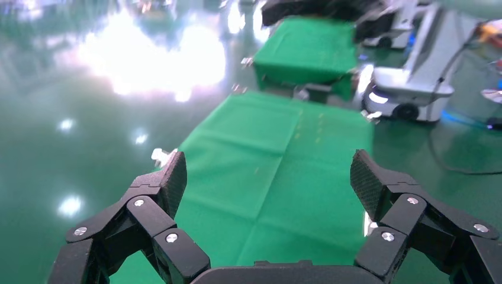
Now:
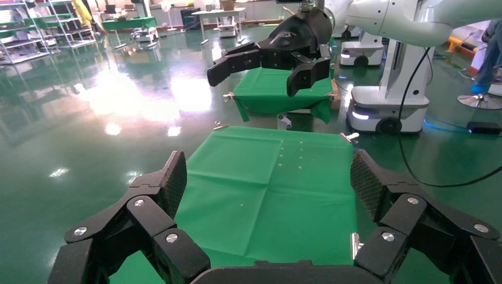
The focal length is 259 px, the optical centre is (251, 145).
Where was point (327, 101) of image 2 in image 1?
[348, 78]
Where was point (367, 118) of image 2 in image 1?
[384, 101]
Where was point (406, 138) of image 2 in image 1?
[421, 126]
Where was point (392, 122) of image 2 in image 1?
[410, 109]
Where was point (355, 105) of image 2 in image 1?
[374, 86]
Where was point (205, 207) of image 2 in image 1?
[218, 169]
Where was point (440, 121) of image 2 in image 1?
[459, 113]
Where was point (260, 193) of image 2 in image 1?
[276, 161]
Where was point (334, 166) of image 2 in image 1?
[353, 143]
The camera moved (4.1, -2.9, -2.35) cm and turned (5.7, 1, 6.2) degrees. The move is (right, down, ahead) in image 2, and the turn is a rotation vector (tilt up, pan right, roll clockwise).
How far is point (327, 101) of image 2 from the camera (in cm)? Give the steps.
Same point in image 1: (348, 78)
Lens distortion: small
With the camera's turn undone = (348, 78) rotated by (-5.7, -1, -6.2) degrees = (335, 96)
Disparity in x = 335 - 327 = 8 px, too small to triangulate
Depth by eye ≈ 149.4 cm
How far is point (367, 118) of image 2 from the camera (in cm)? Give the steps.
Same point in image 1: (384, 101)
Lens distortion: small
With the camera's turn undone = (384, 101) rotated by (-5.7, -1, -6.2) degrees = (372, 114)
Disparity in x = 372 - 367 = 5 px, too small to triangulate
Depth by eye ≈ 208.1 cm
